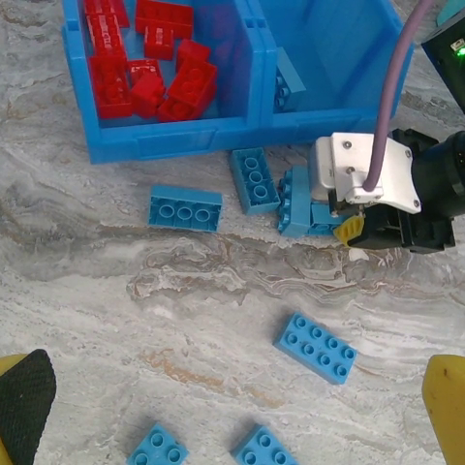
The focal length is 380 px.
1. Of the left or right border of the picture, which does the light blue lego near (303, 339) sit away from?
left
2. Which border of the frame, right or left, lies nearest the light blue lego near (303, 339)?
right
